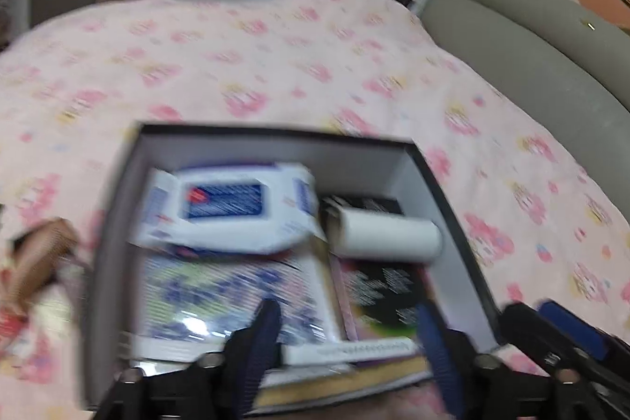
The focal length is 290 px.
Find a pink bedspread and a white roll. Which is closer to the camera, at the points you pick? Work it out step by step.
Pink bedspread: at (344, 60), depth ~ 62.6 cm
White roll: at (357, 233), depth ~ 24.9 cm
Compare the depths: 24.9 < 62.6
Closer to the camera: white roll
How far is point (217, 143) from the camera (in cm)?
24.7
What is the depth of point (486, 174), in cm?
44.0
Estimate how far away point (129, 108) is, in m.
0.329
